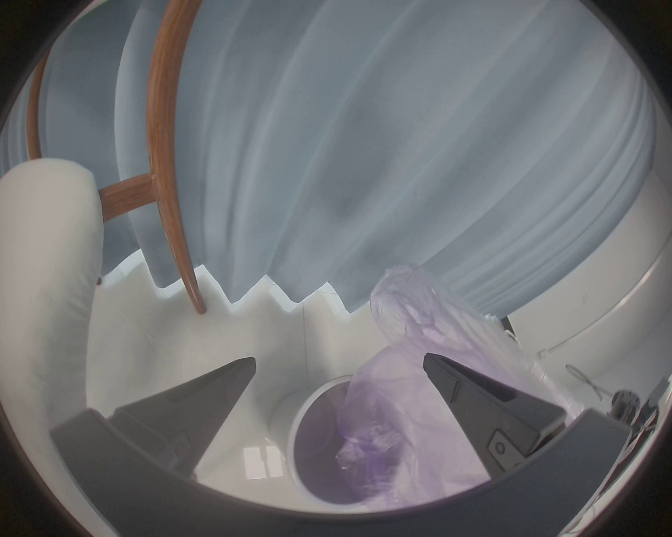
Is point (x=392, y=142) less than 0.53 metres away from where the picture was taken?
yes

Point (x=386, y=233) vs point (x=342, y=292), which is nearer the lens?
point (x=386, y=233)

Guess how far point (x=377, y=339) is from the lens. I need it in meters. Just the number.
0.66

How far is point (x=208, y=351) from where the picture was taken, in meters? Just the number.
0.37

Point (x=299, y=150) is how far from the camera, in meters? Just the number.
0.23

